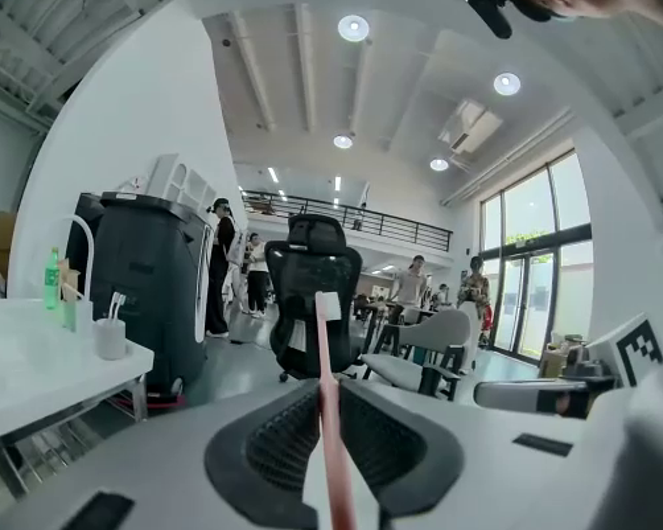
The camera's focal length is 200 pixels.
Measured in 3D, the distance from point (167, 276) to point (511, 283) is 5.92 metres.
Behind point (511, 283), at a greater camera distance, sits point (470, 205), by 1.78 metres.
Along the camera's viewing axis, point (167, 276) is 0.76 metres out.
